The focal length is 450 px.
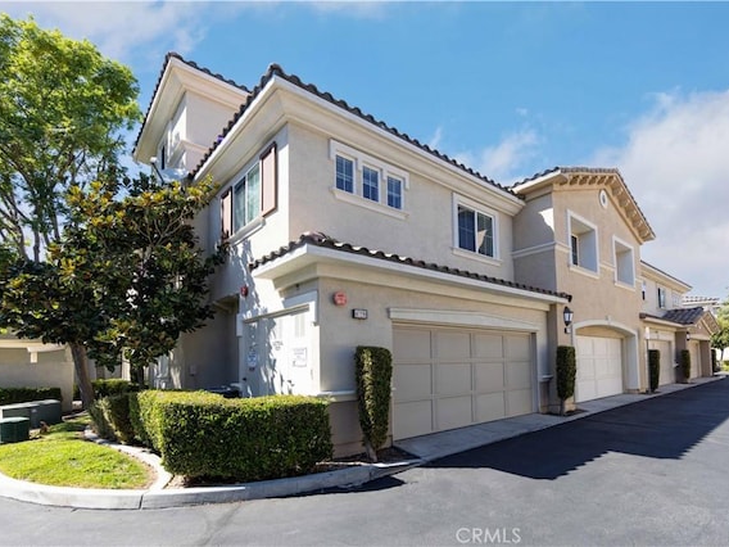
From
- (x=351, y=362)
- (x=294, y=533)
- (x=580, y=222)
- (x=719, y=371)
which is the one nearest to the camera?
(x=294, y=533)

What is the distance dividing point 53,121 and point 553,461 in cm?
1680

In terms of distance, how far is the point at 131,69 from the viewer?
55.1 feet

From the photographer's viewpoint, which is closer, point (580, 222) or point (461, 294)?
point (461, 294)

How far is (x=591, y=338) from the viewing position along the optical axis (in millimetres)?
15327

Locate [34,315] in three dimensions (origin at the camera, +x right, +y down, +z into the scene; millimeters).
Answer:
(-7400, 935, 10232)

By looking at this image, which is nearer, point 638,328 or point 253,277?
point 253,277

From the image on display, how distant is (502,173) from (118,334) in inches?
484

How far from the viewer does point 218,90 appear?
13.6 metres

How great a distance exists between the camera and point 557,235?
43.6 feet

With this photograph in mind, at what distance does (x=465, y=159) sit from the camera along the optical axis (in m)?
12.3

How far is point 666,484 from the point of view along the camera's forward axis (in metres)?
6.35

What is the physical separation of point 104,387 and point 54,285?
7439mm

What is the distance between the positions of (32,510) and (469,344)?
8.23 m

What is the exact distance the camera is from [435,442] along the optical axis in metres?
8.71

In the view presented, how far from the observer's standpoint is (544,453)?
8.12m

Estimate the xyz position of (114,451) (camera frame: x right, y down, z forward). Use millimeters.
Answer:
(-4453, 3177, 8107)

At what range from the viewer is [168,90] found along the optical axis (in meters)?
13.8

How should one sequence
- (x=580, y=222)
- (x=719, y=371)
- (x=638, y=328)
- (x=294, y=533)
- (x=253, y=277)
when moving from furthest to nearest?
(x=719, y=371), (x=638, y=328), (x=580, y=222), (x=253, y=277), (x=294, y=533)

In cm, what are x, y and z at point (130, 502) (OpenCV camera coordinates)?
(-298, 292, 577)

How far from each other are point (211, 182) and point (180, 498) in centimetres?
778

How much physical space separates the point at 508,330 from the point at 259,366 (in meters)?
6.29
